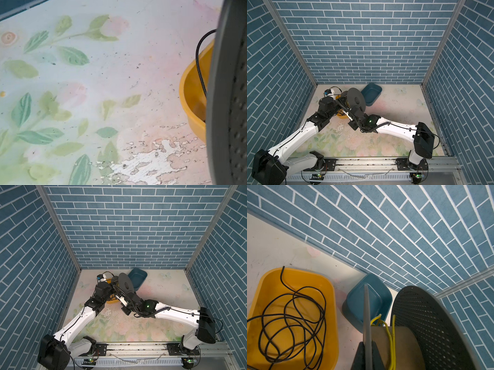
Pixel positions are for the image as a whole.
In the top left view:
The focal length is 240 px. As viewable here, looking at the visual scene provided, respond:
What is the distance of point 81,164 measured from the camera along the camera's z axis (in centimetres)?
31.7

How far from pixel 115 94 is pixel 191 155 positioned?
0.138 meters

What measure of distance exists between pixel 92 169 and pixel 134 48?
0.622 feet

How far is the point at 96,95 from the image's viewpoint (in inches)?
14.56

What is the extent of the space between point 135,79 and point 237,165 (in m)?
0.292

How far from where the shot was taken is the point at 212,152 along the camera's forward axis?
0.078m

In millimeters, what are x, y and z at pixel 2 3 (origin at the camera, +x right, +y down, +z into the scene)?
(-193, -134, 537)

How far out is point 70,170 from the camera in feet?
1.038

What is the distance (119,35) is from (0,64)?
0.576 feet

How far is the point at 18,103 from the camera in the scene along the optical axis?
38.8 cm

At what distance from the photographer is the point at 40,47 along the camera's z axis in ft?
1.442

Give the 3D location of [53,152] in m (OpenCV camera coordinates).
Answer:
(-0.084, 0.075, 0.335)

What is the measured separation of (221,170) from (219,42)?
0.141 feet

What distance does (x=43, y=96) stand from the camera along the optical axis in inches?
15.24

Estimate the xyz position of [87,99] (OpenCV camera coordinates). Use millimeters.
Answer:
(-45, 12, 369)

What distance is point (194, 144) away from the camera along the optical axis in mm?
295

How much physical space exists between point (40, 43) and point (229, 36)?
1.330 feet

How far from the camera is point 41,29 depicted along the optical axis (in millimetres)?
460
